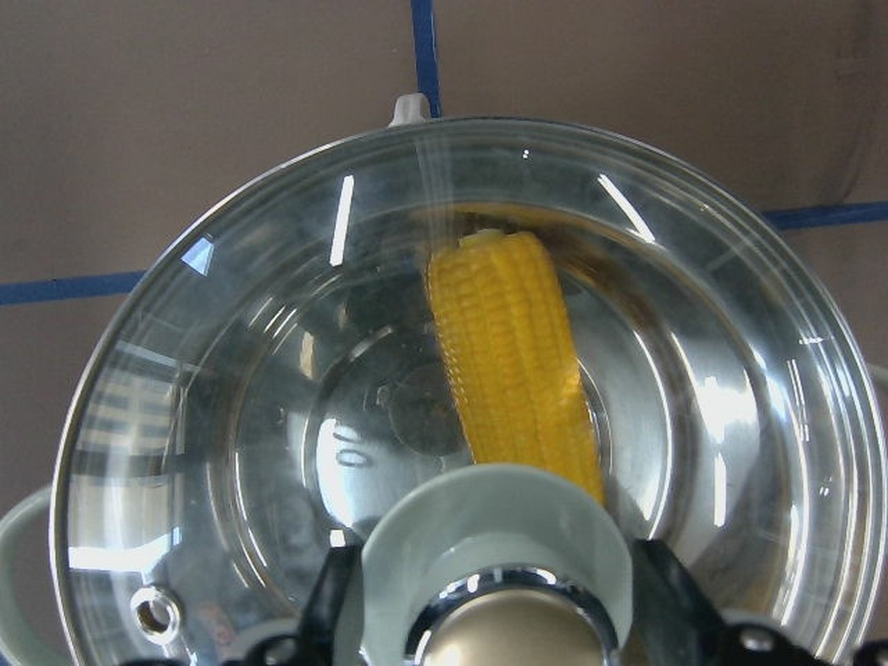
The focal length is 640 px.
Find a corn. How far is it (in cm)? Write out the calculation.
Pixel: (494, 294)
Edge pixels: (451, 388), (576, 359)
Span in pixels = sqrt((576 - 451)^2 + (388 - 359)^2) = 128 px
Real span: about 4.7 cm
Distance = focal length * real span / span in pixels = 640 * 4.7 / 128 = 23.5 cm
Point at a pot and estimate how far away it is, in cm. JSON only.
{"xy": [264, 403], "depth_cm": 24.2}
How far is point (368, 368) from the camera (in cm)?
27.2
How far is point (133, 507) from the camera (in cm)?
19.2
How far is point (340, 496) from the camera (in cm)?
27.7
